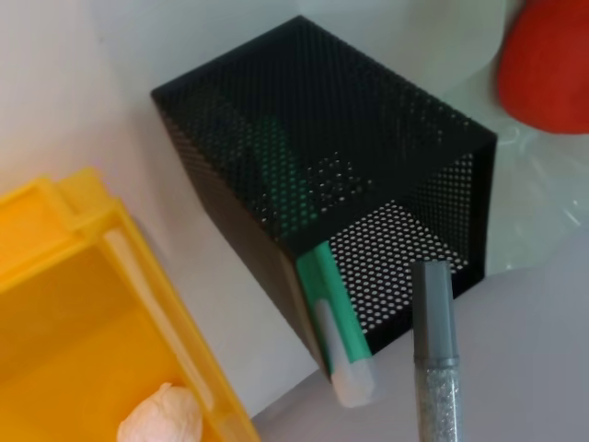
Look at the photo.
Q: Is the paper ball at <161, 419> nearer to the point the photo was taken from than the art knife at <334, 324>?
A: No.
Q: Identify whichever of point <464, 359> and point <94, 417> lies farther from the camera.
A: I think point <464, 359>.
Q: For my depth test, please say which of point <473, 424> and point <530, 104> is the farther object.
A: Point <473, 424>, by depth.
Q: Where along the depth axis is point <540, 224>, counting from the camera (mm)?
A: Its depth is about 352 mm.
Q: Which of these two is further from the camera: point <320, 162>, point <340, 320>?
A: Point <340, 320> is further.
